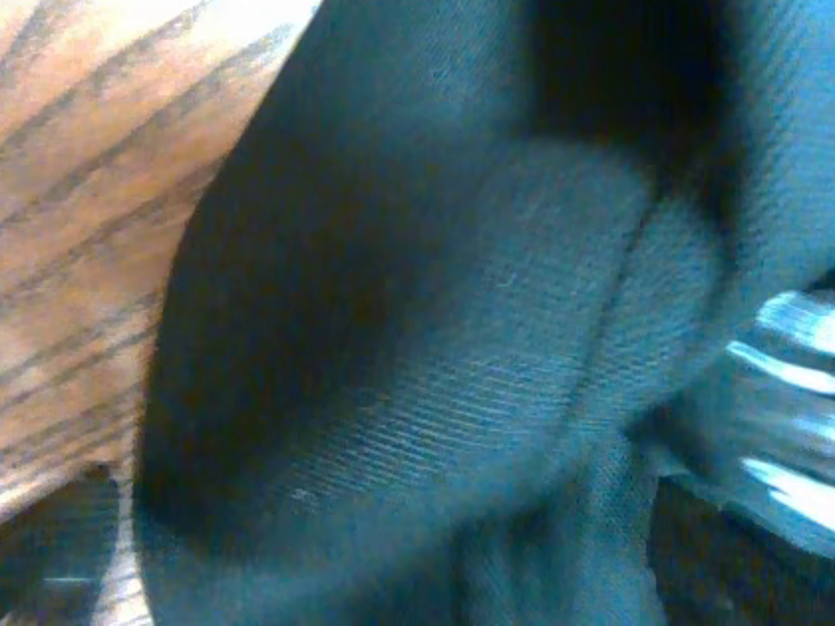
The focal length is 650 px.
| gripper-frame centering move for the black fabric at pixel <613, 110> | right 37 mm and up 50 mm |
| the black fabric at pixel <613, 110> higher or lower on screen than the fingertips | higher |
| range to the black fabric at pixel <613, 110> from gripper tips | 71 mm |
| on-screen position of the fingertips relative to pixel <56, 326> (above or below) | below |
